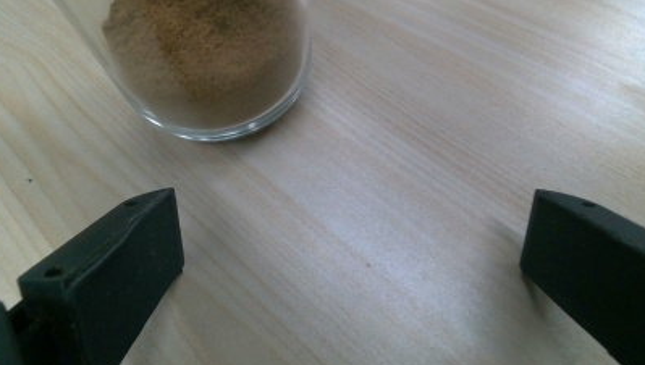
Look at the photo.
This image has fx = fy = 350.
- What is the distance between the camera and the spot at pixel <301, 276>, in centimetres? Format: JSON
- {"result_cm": 7.9}
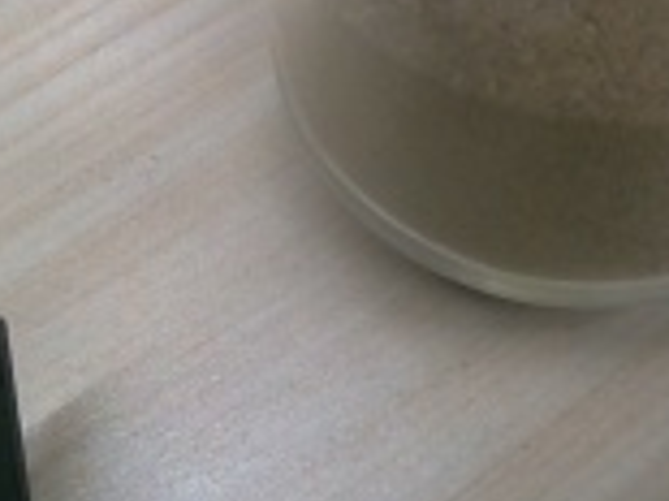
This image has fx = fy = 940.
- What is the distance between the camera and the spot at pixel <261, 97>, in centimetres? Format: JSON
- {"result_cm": 15.1}
